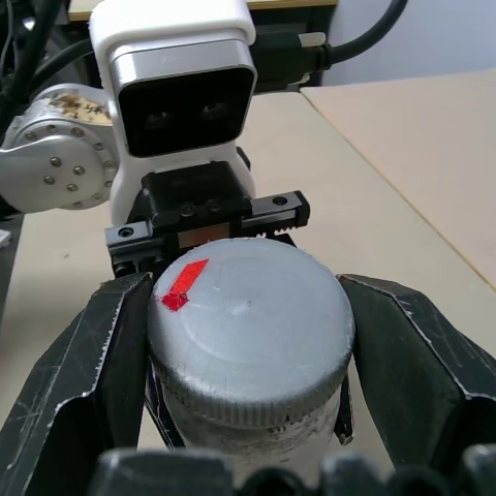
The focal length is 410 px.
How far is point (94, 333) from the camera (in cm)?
6.9
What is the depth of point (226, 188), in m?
0.151
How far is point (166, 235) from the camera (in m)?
0.144
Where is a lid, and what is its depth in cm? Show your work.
Position in the image: (247, 327)
Opposite edges: (148, 332), (353, 332)
Apparent size = 353 - 148 = 205 px
True size ~ 4.4 cm
Distance from the camera = focal length * true size / apparent size = 410 * 4.4 / 205 = 8.8 cm
